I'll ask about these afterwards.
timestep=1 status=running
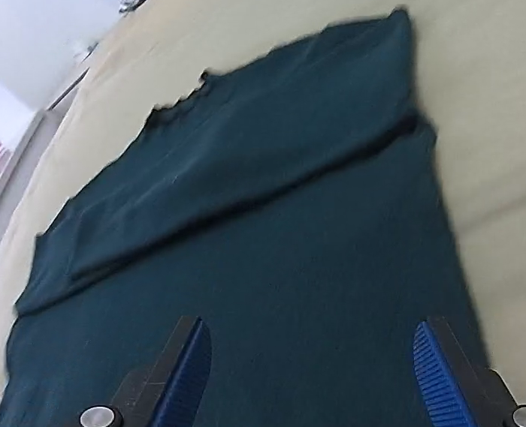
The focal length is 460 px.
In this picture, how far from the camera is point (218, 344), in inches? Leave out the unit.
11.8
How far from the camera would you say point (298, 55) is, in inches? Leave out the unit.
18.0
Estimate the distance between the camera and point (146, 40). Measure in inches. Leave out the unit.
41.0
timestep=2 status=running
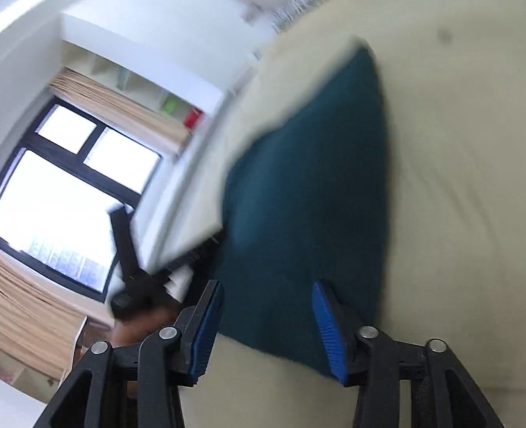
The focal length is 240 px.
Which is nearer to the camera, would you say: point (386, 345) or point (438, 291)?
point (386, 345)
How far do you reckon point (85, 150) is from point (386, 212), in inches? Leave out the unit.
111.9
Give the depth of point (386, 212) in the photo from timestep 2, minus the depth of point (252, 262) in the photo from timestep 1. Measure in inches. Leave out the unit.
-7.5
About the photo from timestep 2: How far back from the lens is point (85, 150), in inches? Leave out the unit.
79.7
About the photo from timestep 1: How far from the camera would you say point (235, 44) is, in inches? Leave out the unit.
24.4
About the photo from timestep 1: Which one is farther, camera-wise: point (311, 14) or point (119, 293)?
point (311, 14)
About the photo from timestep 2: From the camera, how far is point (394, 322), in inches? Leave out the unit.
3.8
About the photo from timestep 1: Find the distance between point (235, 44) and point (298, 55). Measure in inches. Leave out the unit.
7.7
